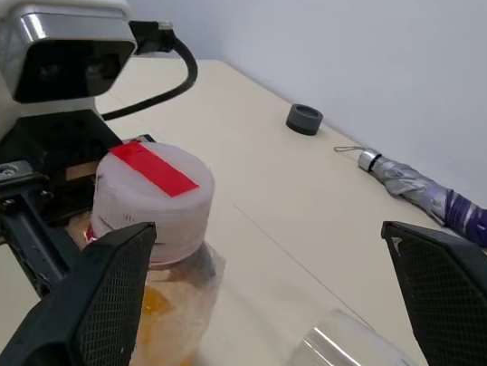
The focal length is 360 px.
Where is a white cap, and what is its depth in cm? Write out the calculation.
Location: (128, 199)
Endpoints: (95, 194), (209, 210)
Span in the image = √((209 − 95)² + (210 − 194)²) = 115 px
Real span ≈ 3.8 cm
Distance from the camera = focal length × real span / span in the image = 360 × 3.8 / 115 = 11.9 cm
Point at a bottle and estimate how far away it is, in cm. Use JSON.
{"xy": [157, 183], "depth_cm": 12.0}
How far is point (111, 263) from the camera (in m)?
0.073
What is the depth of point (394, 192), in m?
0.541
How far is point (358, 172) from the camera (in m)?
0.584
